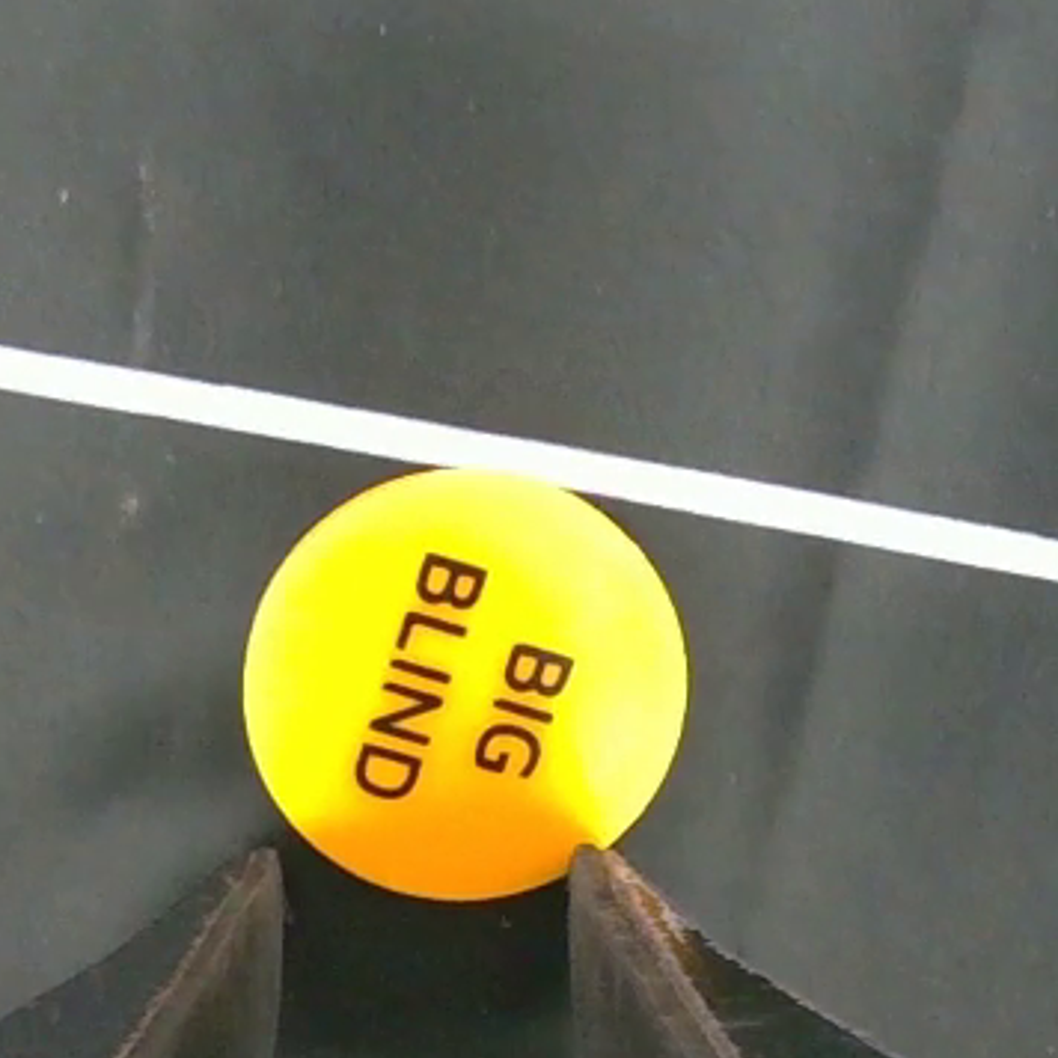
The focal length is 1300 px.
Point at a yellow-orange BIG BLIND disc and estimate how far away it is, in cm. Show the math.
Location: (471, 634)
Opposite edges: (245, 686), (685, 686)
Size in the image = 685 − 245 = 440 px
True size ≈ 4.8 cm
Depth = focal length × true size / size in the image = 1300 × 4.8 / 440 = 14.2 cm
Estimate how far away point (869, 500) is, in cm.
14.4
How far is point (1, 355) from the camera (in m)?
0.14
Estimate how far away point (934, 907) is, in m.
0.16
